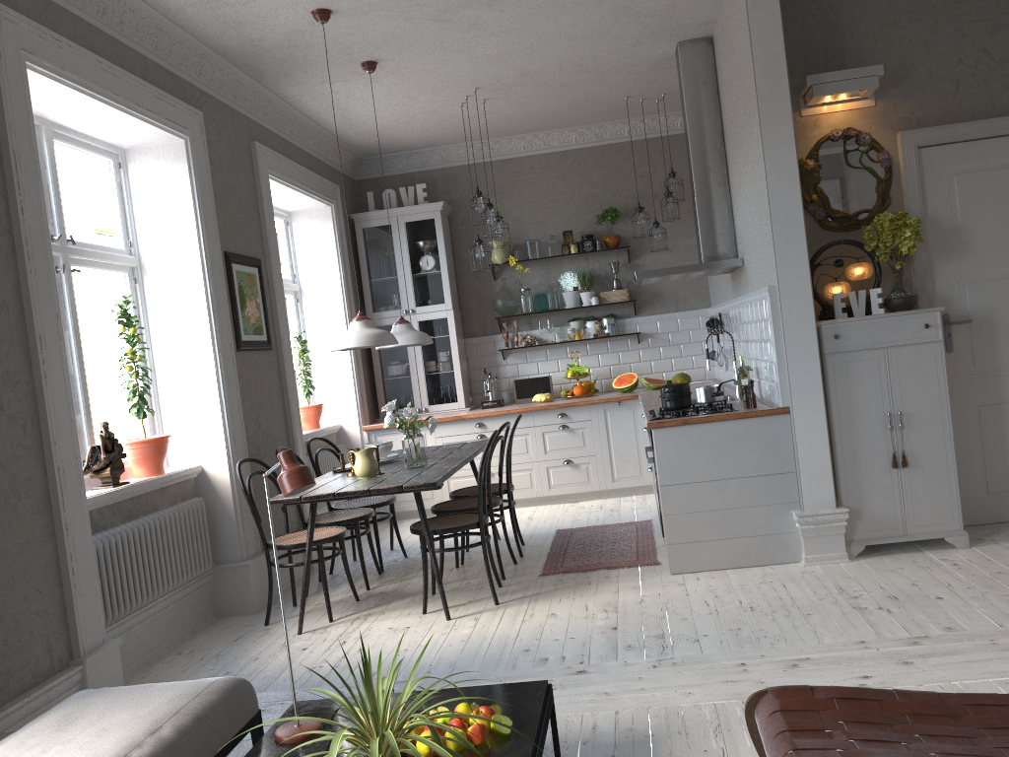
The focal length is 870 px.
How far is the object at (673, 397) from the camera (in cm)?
502.0
